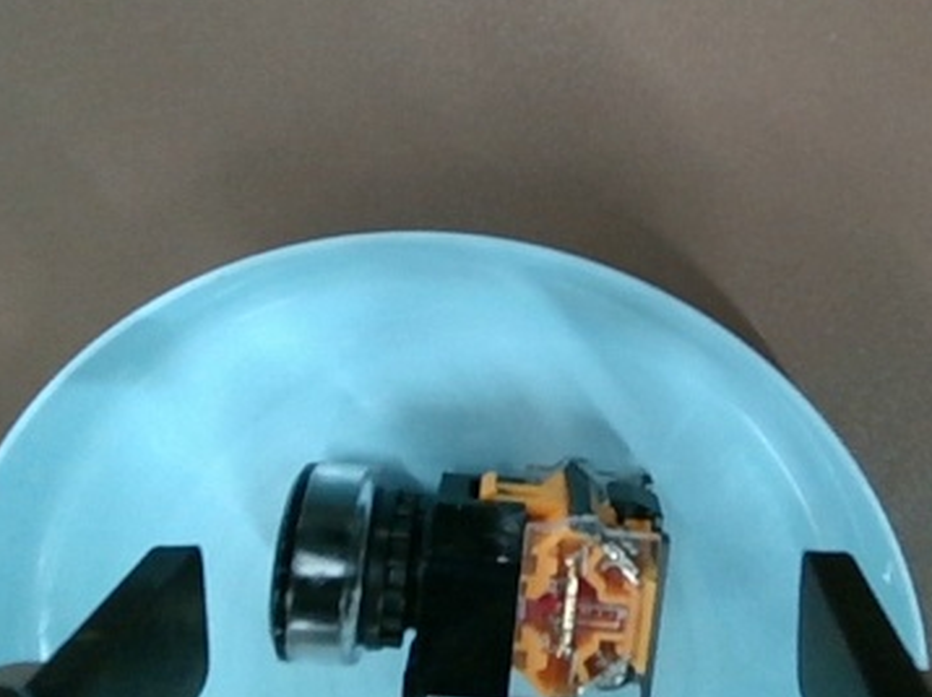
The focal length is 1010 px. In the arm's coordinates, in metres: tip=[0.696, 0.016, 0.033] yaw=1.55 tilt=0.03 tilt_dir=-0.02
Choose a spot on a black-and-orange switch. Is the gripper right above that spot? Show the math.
Black-and-orange switch: pixel (508, 599)
Where the gripper would land: (505, 582)
Gap right in the image ~ 0.000 m
Gap up in the image ~ -0.003 m
Image right, in the arm's axes = (cos(yaw), sin(yaw)) = (cos(1.55), sin(1.55)) = (0.021, 1.000)
Image up, in the arm's axes = (-sin(yaw), cos(yaw)) = (-1.000, 0.021)
Move = gap right * image right + gap up * image up = 0.000 * (0.021, 1.000) + (-0.003) * (-1.000, 0.021) = (0.003, 0.000) m
New position = tip + move = (0.696, 0.016) + (0.003, 0.000) = (0.699, 0.016) m
Length of the move = sqrt(0.003**2 + 0.000**2) = 0.003 m
Lined up (within 0.02 m)? 0.003 < 0.02, so yes
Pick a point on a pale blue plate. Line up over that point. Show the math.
Pale blue plate: pixel (248, 373)
Where the gripper would land: (505, 582)
Gap right in the image ~ -0.050 m
Gap up in the image ~ 0.032 m
Image right, in the arm's axes = (cos(yaw), sin(yaw)) = (cos(1.55), sin(1.55)) = (0.021, 1.000)
Image up, in the arm's axes = (-sin(yaw), cos(yaw)) = (-1.000, 0.021)
Move = gap right * image right + gap up * image up = -0.050 * (0.021, 1.000) + 0.032 * (-1.000, 0.021) = (-0.033, -0.049) m
New position = tip + move = (0.696, 0.016) + (-0.033, -0.049) = (0.663, -0.033) m
Length of the move = sqrt((-0.033)**2 + (-0.049)**2) = 0.059 m
Lined up before moving (within 0.02 m)? 0.059 >= 0.02, so no
